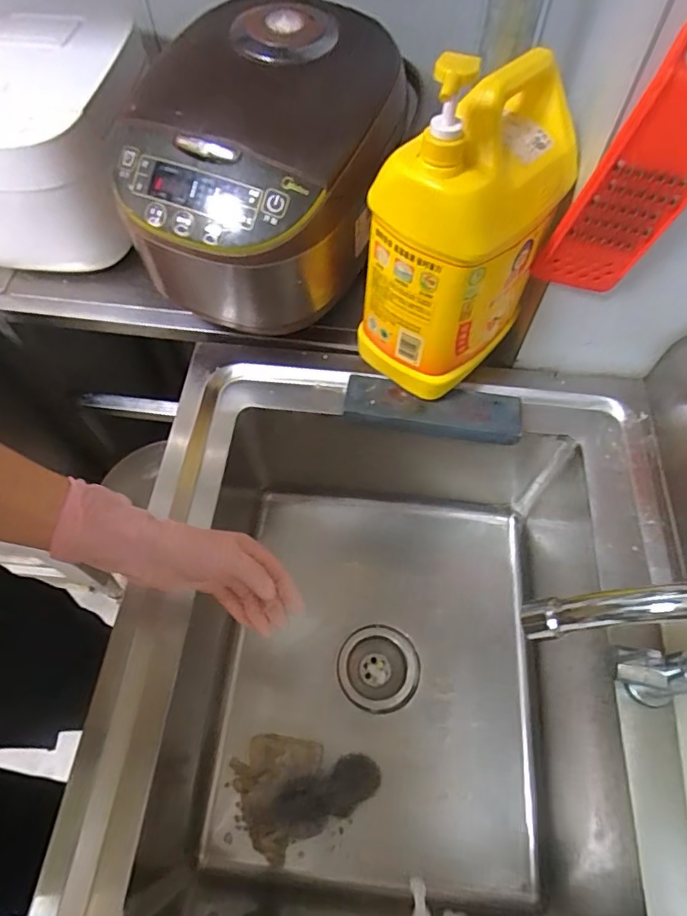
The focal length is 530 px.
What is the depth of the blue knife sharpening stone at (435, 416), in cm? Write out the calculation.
Opposite edges: (344, 397), (522, 423)
Physical size ≈ 21.1 cm
Apparent size = √((522 − 344)² + (423 − 397)²) = 180 px
Distance = focal length × physical size ÷ apparent size = 530 × 21.1 ÷ 180 = 62.1 cm
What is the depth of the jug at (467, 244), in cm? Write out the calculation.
Opposite edges: (548, 48), (402, 389)
Physical size ≈ 37.0 cm
Apparent size = √((548 − 402)² + (389 − 48)²) = 371 px
Distance = focal length × physical size ÷ apparent size = 530 × 37.0 ÷ 371 = 52.9 cm
